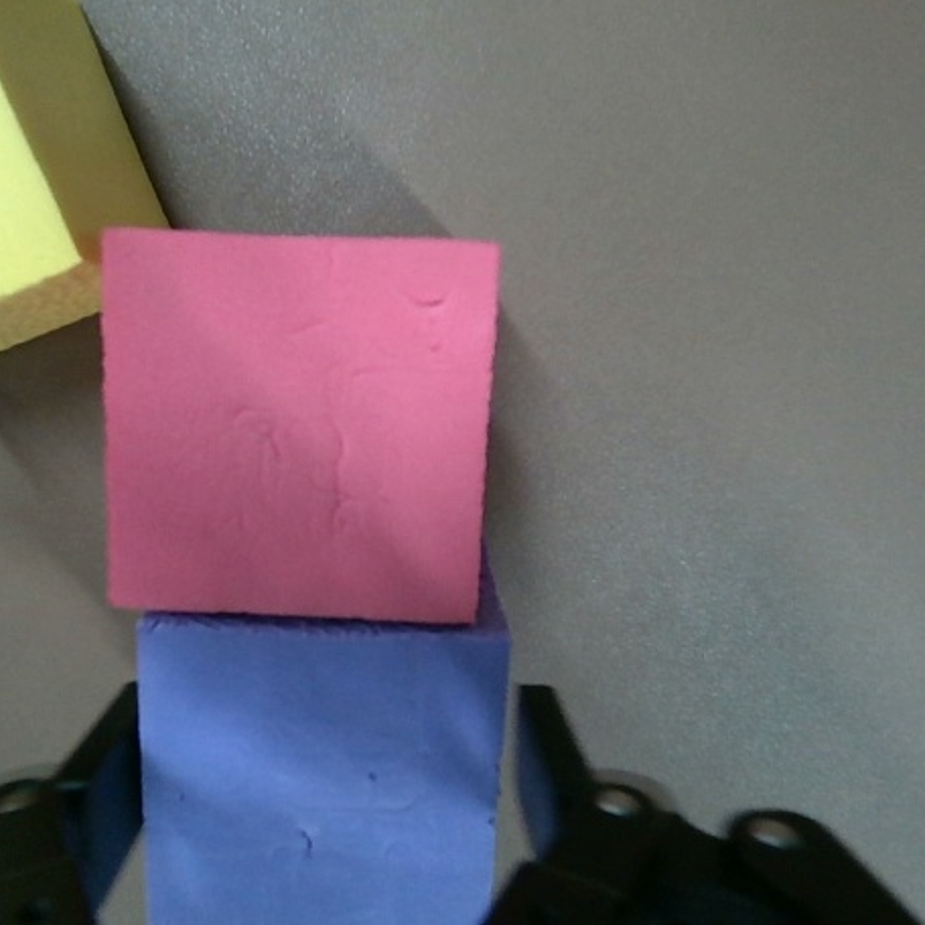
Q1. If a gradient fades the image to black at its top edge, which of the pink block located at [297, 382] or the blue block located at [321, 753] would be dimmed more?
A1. the pink block

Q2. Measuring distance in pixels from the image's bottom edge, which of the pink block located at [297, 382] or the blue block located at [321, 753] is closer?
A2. the blue block

